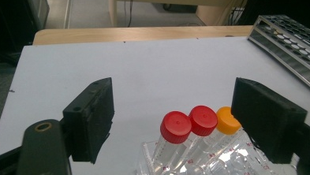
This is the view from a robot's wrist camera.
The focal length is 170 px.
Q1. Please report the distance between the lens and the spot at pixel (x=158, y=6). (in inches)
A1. Looks like 91.6 in.

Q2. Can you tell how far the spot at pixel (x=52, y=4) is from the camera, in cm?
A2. That's 194.2 cm.

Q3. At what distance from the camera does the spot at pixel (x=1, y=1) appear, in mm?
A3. About 1010 mm.

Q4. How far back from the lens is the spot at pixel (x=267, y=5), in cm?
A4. Roughly 123.0 cm from the viewpoint.

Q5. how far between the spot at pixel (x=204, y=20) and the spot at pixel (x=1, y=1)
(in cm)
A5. About 196.6 cm, straight-line.

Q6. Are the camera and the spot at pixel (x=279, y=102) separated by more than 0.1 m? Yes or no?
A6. No.

